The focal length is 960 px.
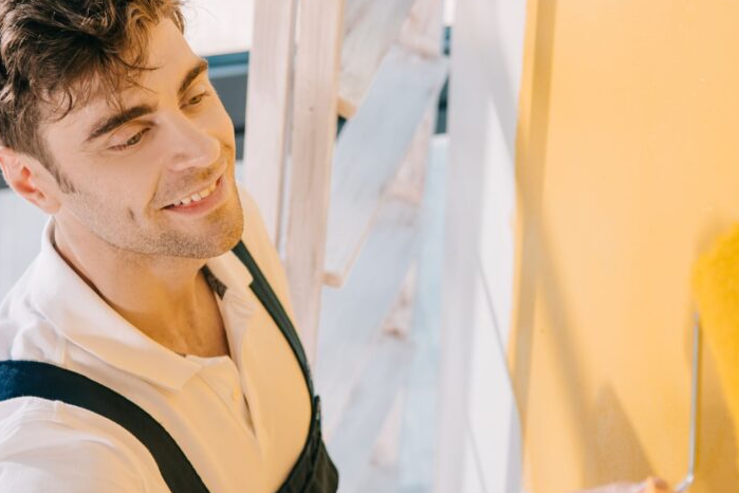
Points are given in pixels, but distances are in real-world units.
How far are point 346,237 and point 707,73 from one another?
2.92 ft

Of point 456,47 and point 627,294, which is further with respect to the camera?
point 456,47

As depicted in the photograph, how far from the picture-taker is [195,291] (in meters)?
1.18

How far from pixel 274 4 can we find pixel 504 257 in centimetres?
44

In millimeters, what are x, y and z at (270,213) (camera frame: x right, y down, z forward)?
(-144, -48, 1391)

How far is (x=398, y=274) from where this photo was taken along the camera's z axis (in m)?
1.85

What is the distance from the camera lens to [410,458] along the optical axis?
269 cm

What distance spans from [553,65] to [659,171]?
274 millimetres

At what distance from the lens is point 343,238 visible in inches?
59.0

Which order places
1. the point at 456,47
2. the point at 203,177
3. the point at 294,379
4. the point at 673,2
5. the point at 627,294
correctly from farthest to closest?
the point at 456,47 > the point at 294,379 > the point at 203,177 > the point at 627,294 > the point at 673,2

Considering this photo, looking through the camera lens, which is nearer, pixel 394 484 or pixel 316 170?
pixel 316 170

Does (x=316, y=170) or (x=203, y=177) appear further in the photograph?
(x=316, y=170)

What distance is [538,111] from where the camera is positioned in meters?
1.05

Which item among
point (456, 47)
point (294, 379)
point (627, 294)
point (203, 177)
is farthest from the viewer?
point (456, 47)

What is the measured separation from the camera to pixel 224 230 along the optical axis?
3.40ft

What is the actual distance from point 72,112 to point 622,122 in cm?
53

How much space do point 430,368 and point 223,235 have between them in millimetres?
1768

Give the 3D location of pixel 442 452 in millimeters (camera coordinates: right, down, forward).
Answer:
(132, 371, 1720)

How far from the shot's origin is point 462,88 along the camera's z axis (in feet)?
4.62

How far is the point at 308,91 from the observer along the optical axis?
1275 mm

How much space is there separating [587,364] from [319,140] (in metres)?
0.51

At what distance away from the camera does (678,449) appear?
77cm

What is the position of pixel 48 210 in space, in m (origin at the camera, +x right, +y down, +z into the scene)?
(-0.36, -0.04, 1.07)
